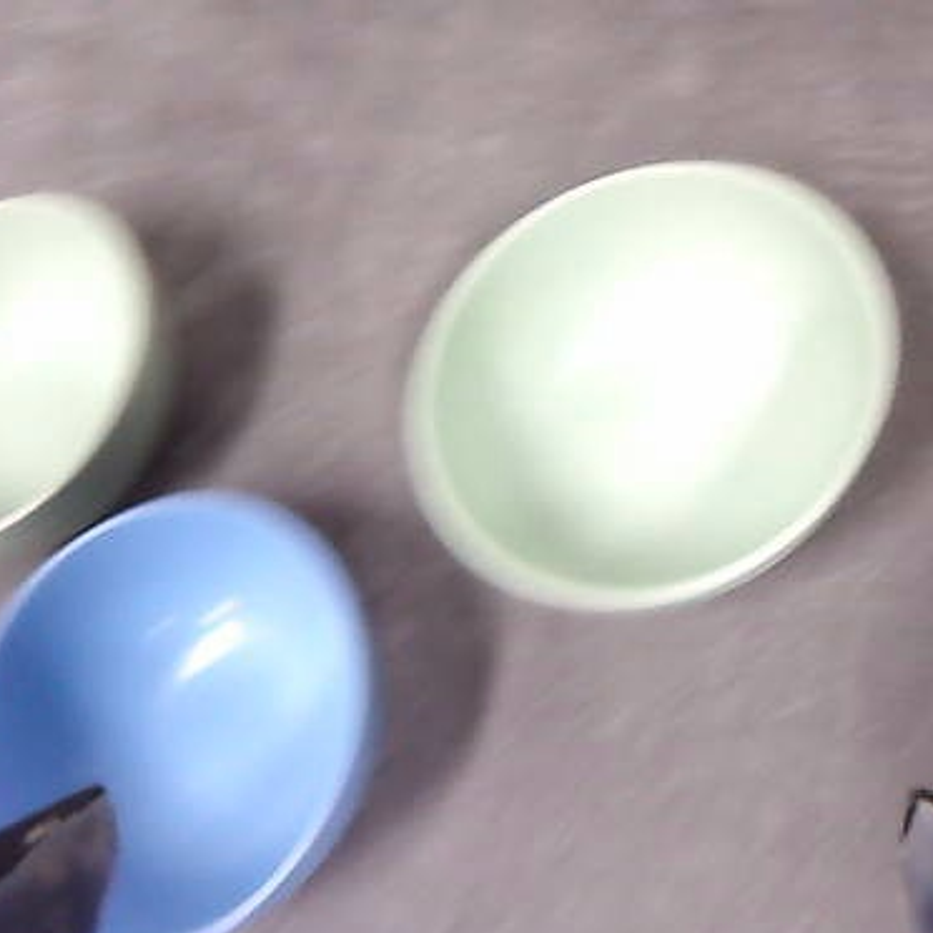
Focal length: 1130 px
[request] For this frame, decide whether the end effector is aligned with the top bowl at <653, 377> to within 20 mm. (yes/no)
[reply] No.
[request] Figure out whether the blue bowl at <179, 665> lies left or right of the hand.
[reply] Going by the photo, left.
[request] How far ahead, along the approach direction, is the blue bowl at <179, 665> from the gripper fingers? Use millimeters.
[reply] About 245 mm.
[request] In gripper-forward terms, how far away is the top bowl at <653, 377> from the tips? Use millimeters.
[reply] Estimated 258 mm.
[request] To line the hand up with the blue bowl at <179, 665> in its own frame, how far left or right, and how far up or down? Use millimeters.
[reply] Move the gripper 116 mm left and 93 mm down.
